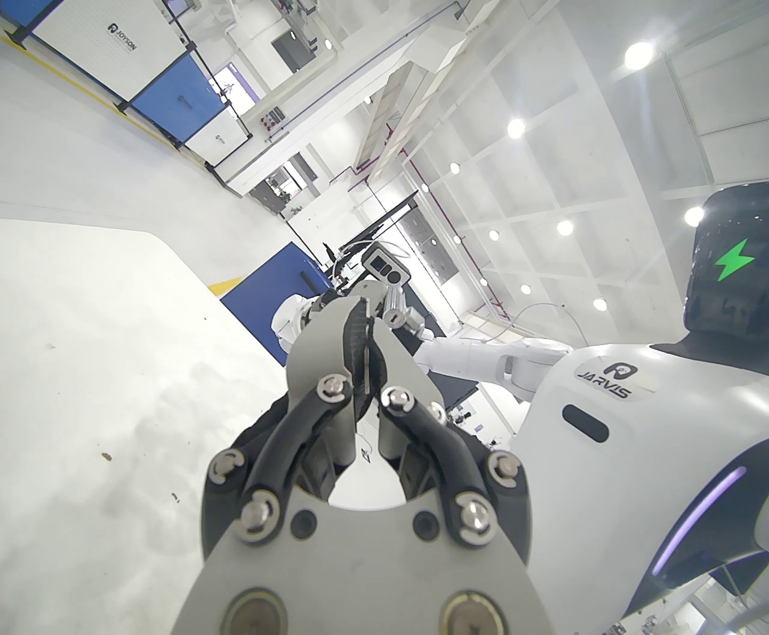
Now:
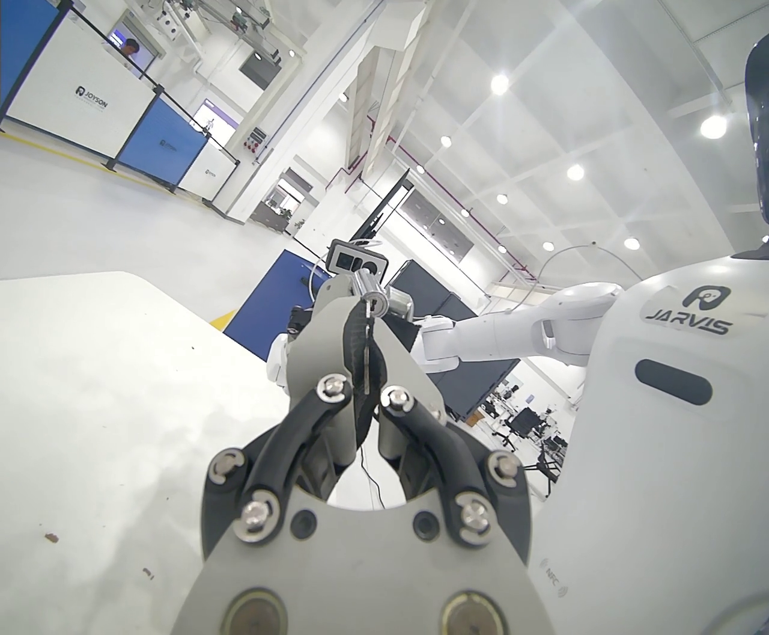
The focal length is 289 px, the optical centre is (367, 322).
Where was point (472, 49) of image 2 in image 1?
[499, 90]
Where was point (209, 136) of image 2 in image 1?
[228, 103]
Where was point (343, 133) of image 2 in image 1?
[360, 134]
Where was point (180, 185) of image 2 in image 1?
[187, 143]
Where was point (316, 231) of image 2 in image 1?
[311, 221]
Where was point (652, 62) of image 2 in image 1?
[654, 146]
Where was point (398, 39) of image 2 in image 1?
[432, 61]
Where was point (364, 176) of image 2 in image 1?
[370, 180]
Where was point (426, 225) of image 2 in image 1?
[418, 242]
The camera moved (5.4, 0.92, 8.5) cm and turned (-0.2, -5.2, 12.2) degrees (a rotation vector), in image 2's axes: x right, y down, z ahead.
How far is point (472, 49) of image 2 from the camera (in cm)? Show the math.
In image 1: (499, 90)
Lens distortion: too large to triangulate
Estimated depth ≈ 348.6 cm
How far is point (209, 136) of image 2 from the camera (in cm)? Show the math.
In image 1: (228, 103)
Lens distortion: too large to triangulate
Estimated depth ≈ 423.8 cm
